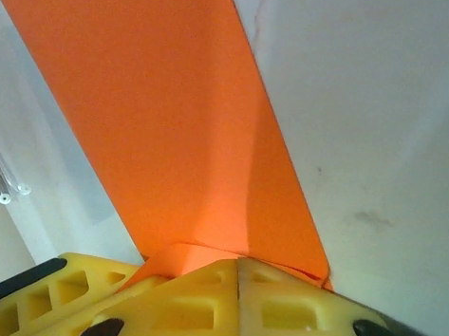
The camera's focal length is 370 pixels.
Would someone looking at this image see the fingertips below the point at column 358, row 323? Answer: no
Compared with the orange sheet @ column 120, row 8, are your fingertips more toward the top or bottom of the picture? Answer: bottom
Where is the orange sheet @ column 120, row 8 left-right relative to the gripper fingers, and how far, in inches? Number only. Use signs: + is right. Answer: -1.1
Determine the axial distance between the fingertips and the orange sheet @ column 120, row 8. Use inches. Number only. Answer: 0.8
